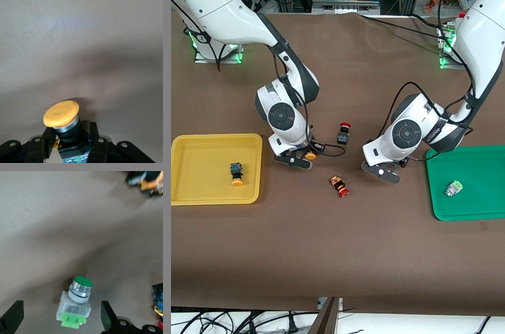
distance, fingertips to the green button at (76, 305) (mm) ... 17
